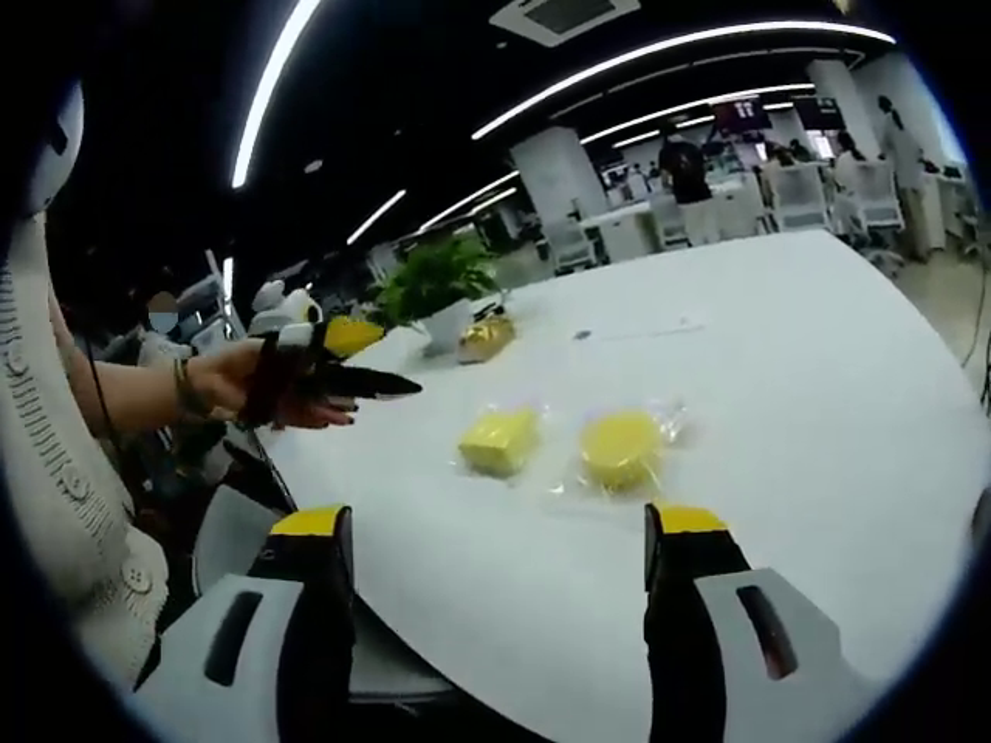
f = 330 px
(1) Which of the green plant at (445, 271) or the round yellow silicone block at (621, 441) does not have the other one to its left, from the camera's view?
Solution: the green plant
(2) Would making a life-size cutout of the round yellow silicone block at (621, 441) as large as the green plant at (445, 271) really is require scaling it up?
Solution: yes
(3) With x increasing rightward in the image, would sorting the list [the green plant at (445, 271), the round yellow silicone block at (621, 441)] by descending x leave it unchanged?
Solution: no
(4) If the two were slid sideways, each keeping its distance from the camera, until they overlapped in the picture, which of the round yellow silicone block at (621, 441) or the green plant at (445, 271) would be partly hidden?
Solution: the green plant
